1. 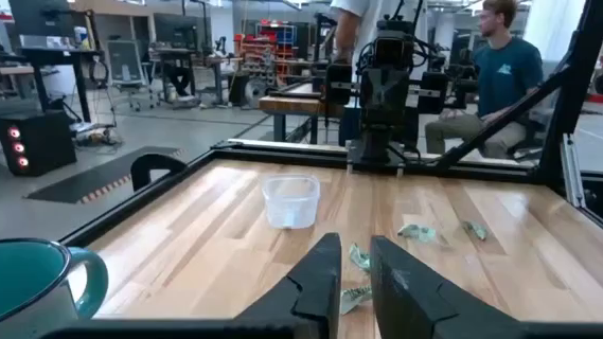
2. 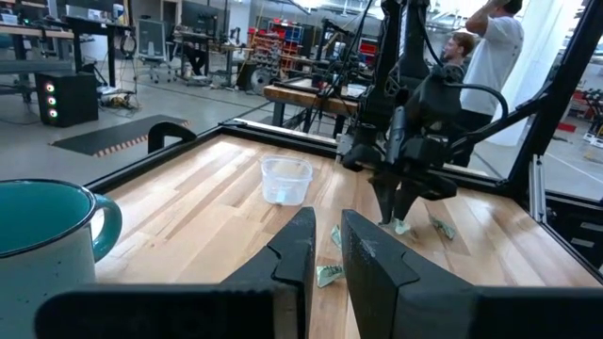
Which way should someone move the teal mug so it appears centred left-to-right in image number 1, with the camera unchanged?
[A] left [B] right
B
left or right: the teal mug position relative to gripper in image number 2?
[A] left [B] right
A
